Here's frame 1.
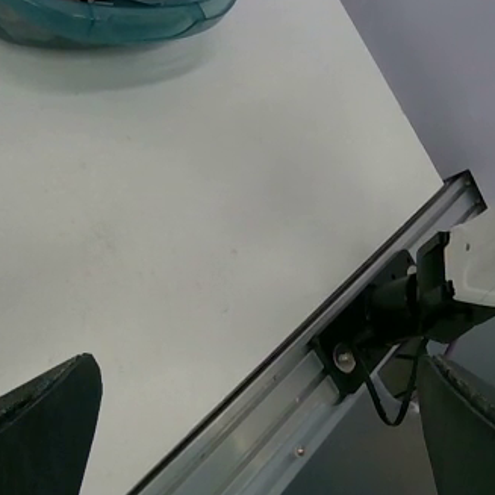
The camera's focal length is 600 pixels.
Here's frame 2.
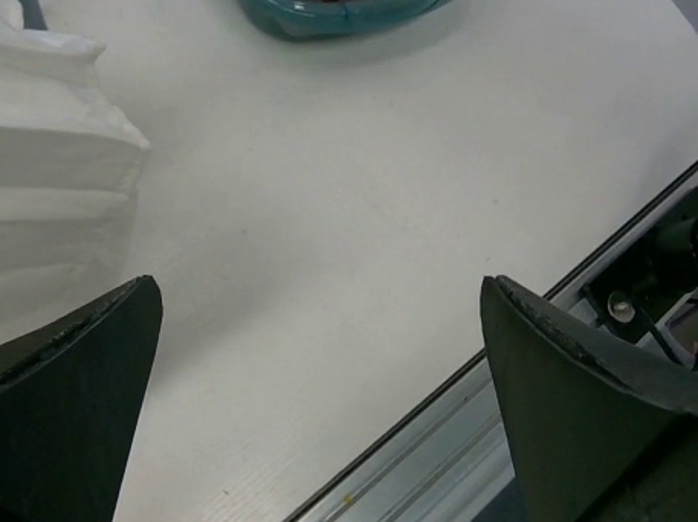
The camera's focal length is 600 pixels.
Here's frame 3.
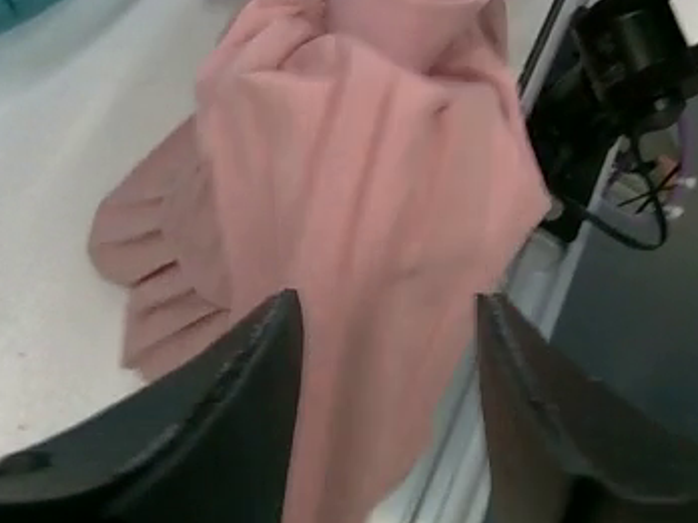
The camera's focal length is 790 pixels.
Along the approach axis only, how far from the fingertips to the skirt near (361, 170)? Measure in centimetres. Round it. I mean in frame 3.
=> 9 cm
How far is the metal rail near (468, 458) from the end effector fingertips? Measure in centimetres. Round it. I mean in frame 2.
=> 39 cm
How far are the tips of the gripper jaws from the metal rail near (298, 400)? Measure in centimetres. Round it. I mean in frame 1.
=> 40 cm
